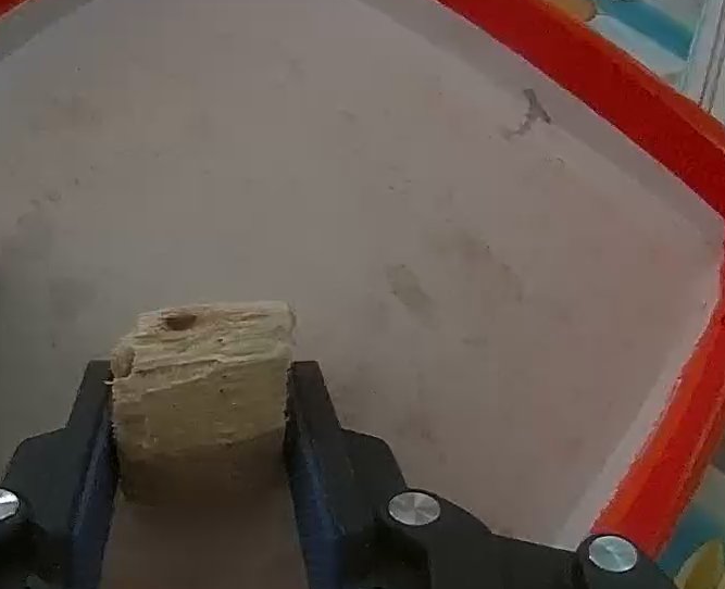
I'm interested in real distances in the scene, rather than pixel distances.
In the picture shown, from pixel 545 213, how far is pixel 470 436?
0.188 feet

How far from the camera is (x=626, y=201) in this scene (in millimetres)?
160

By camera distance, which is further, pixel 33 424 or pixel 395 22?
pixel 395 22

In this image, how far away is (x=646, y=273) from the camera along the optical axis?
152mm

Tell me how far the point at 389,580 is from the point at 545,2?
13.5cm

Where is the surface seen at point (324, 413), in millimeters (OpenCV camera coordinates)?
(-5, 18, 101)

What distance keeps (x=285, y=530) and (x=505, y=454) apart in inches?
1.79

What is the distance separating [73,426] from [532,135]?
13.0 cm

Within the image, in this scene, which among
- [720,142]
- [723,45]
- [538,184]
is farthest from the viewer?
[723,45]

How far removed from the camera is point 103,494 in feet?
0.28

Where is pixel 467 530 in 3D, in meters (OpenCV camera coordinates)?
(0.014, 0.029, 0.079)

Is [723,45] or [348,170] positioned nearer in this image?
[348,170]

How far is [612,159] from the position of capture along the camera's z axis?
16.2cm

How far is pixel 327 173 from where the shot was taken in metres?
0.15

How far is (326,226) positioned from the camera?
0.15 metres

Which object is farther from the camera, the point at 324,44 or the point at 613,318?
the point at 324,44

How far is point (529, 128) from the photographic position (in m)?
0.17

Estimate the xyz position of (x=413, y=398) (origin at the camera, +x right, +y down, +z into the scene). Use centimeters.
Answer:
(1.1, 2.1, 13.4)

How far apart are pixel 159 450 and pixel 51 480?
2.0 cm

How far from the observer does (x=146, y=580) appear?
111 millimetres

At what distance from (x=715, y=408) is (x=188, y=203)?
0.12 m

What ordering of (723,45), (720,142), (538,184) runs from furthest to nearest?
1. (723,45)
2. (538,184)
3. (720,142)

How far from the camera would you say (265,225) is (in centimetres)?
14.7
